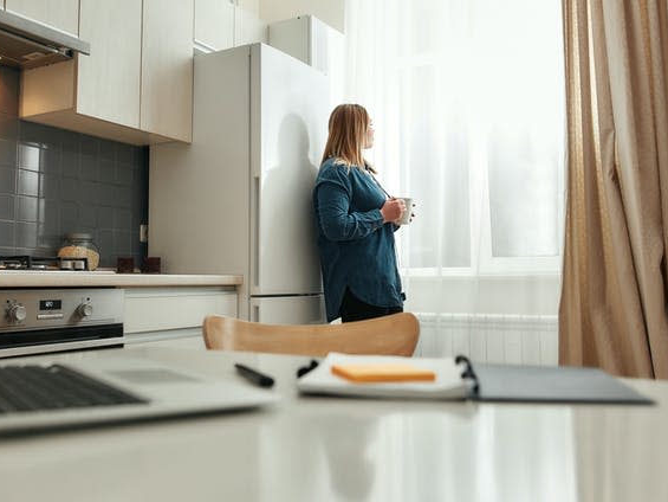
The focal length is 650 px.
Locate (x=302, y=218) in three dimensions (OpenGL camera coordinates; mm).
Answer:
(-143, 146, -2943)

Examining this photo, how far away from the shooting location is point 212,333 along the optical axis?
1428 mm

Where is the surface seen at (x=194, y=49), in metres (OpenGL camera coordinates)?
(-0.63, 0.91, -2.97)

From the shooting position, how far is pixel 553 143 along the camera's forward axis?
9.24ft

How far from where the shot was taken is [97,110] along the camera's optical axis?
249 centimetres

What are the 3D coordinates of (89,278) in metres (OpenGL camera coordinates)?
(-0.76, -0.09, -2.06)

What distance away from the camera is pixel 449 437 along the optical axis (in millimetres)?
466

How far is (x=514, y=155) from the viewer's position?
2.90m

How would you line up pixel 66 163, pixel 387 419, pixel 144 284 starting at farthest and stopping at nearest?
pixel 66 163, pixel 144 284, pixel 387 419

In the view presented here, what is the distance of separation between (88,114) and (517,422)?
2301 millimetres

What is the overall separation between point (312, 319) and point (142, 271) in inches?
31.3

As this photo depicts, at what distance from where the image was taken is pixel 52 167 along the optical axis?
2.69m

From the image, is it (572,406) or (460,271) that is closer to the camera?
(572,406)

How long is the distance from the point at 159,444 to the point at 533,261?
2.59m

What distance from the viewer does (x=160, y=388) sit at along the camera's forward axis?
583 millimetres

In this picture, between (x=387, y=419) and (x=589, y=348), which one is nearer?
(x=387, y=419)

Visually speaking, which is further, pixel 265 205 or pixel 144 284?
pixel 265 205

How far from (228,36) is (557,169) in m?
1.65

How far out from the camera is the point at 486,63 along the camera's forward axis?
3.00 meters

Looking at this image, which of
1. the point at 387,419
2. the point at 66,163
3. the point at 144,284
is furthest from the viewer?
the point at 66,163

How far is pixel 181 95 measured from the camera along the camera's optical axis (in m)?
2.87

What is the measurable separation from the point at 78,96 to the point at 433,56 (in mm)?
1631

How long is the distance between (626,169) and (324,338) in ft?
4.65
